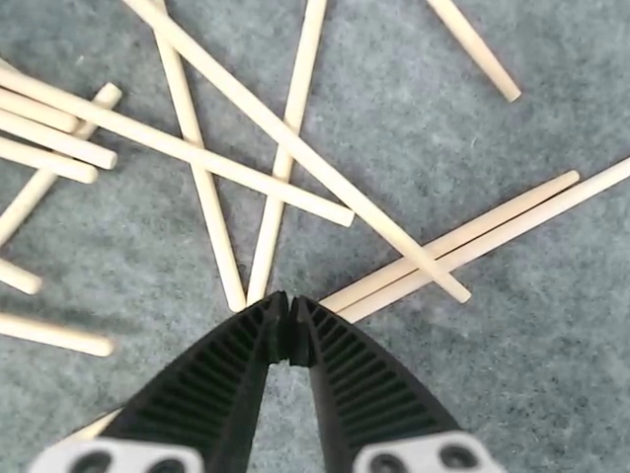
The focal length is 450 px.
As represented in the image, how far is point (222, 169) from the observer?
0.141 meters

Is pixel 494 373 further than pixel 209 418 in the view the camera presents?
Yes

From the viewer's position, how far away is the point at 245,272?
147 mm

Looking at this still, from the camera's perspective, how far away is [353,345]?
4.03 inches

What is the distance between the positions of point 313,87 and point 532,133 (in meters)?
0.077

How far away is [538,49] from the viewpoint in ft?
0.506

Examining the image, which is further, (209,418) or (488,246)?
(488,246)

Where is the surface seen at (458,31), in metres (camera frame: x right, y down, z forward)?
(0.047, -0.068, 0.149)

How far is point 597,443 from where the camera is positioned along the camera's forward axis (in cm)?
16.0

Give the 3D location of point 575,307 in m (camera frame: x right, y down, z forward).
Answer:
(0.091, 0.025, 0.158)

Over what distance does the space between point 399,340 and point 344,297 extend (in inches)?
0.99

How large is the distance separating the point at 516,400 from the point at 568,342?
27 millimetres

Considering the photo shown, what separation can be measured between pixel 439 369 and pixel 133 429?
0.107 metres

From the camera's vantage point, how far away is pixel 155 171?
0.144 meters

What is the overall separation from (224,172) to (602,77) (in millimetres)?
134

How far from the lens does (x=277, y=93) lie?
14.7 centimetres

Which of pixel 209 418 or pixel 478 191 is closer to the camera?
pixel 209 418

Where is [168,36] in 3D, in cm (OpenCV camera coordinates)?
(-4.5, -6.2, 13.7)

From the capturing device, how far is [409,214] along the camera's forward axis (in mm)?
152

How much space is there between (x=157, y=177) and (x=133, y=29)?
0.156ft

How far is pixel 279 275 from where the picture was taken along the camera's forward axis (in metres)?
0.149
